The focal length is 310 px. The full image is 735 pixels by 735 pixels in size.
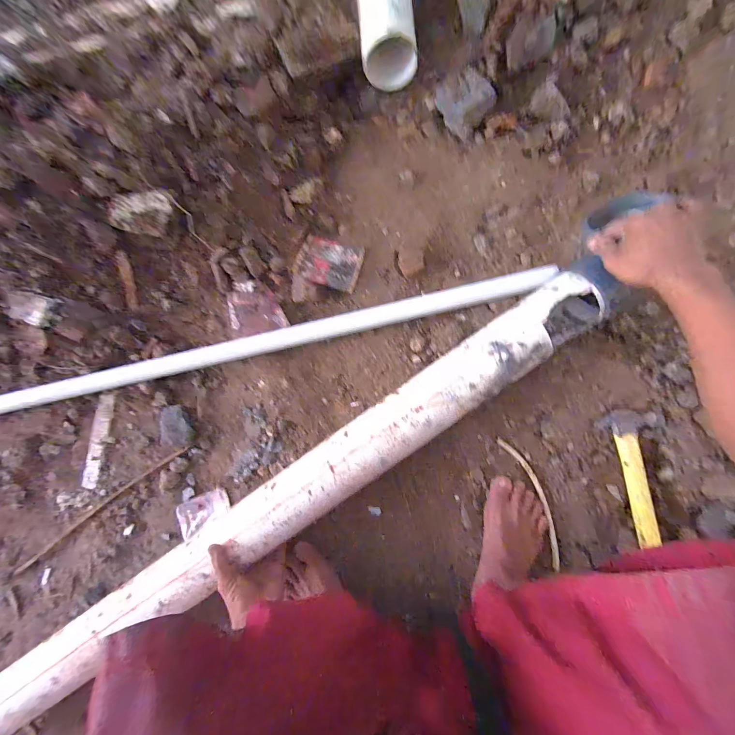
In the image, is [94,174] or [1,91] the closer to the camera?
[94,174]

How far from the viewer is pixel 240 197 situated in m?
0.550

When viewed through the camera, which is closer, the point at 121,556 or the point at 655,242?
the point at 655,242

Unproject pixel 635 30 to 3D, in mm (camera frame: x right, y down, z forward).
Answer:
(479, -603, 561)

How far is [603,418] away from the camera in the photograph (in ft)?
1.660

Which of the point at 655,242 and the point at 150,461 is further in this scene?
the point at 150,461

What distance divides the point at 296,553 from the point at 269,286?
0.464 meters

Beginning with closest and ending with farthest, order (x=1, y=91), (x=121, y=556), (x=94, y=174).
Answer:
1. (x=94, y=174)
2. (x=121, y=556)
3. (x=1, y=91)

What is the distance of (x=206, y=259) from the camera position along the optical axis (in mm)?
567

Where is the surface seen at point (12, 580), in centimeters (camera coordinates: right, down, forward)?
(-64.8, 38.8, 57.3)

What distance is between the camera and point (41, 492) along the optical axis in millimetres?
589

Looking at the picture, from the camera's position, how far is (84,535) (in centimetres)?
58.0

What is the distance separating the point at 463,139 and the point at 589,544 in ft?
2.391

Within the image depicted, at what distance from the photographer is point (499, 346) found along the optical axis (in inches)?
17.57

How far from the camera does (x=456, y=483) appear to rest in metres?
0.538

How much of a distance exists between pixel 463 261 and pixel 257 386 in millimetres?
440

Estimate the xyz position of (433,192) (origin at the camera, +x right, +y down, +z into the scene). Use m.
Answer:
(0.122, -0.322, 0.579)

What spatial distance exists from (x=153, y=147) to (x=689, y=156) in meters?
0.918

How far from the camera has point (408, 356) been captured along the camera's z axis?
55.6 cm

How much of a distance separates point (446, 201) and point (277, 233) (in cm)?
31.3

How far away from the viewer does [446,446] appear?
0.545 m

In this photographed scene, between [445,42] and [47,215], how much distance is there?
29.48 inches

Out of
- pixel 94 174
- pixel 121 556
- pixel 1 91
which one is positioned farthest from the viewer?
pixel 1 91
